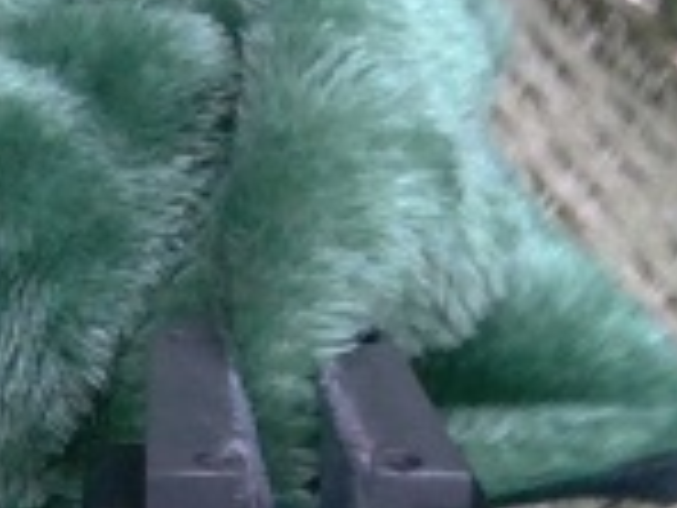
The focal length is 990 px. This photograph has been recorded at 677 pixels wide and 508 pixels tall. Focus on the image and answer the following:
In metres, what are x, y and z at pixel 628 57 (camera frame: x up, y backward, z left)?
(0.037, -0.205, -0.054)

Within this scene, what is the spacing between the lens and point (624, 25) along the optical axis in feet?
0.669

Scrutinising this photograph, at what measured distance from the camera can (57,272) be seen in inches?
4.34

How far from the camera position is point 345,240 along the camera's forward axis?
0.100 meters

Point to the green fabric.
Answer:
(281, 240)

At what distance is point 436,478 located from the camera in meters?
0.079

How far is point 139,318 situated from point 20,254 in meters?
0.018

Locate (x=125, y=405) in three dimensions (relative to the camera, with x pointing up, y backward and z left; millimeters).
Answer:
(-17, -106, 23)

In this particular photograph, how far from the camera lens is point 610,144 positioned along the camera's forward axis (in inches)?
7.91

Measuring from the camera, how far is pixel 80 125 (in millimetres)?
116

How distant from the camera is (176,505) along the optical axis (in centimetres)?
7.7

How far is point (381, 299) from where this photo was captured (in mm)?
101
